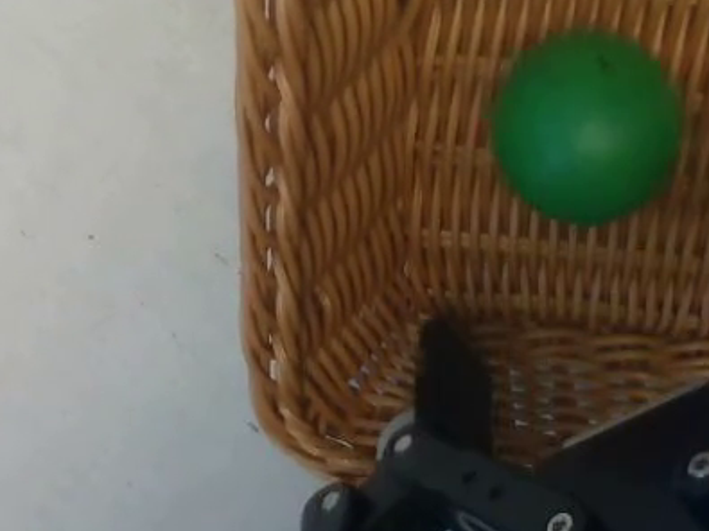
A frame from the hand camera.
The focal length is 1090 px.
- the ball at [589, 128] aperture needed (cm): 5
